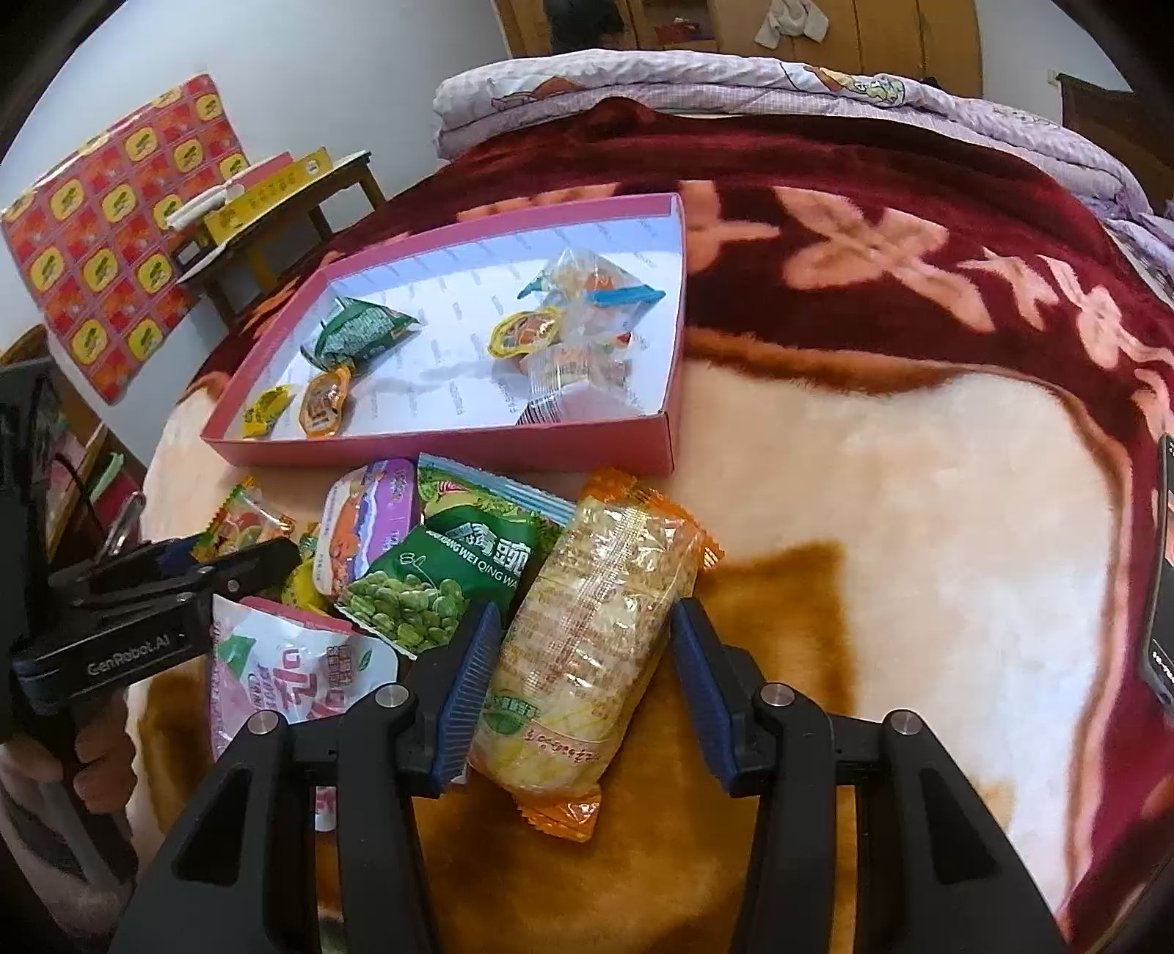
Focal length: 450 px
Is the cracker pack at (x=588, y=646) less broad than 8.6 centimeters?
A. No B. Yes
B. Yes
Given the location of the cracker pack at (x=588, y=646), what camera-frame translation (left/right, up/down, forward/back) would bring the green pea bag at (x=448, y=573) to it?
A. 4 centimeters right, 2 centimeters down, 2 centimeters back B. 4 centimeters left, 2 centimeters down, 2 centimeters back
A. 4 centimeters right, 2 centimeters down, 2 centimeters back
